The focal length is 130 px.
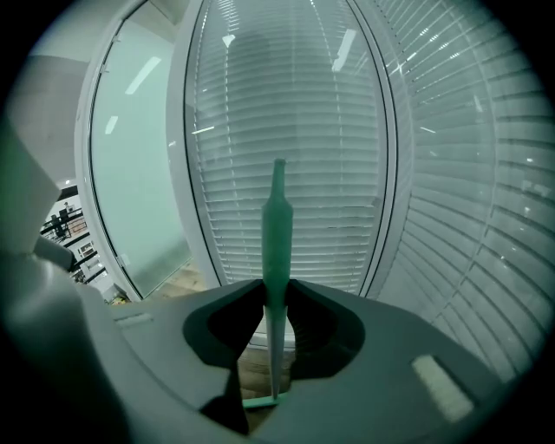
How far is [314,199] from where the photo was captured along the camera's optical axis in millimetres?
258

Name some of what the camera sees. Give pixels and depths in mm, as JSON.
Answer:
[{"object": "green broom handle", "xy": [275, 243], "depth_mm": 88}, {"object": "slatted blinds", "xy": [286, 112], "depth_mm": 208}]

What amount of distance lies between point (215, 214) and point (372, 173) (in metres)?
0.352

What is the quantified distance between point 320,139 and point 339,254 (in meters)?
0.255

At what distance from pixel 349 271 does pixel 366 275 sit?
0.144ft

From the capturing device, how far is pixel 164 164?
89.7 cm

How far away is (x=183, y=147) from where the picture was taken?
21.7 centimetres

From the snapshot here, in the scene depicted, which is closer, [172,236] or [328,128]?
[328,128]

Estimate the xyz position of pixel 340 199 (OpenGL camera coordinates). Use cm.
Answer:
(12.5, 3.5, -25.3)

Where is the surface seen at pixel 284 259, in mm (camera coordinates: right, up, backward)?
(3, -31, -92)

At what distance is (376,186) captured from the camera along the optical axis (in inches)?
9.10

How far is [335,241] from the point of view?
28.3 centimetres

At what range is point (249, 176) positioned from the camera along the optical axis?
0.256 metres

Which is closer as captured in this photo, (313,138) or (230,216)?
(313,138)

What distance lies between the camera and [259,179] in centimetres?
25.6

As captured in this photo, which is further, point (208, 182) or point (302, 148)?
point (208, 182)

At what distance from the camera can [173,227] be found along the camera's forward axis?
1.028 meters

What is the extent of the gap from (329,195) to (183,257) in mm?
1444
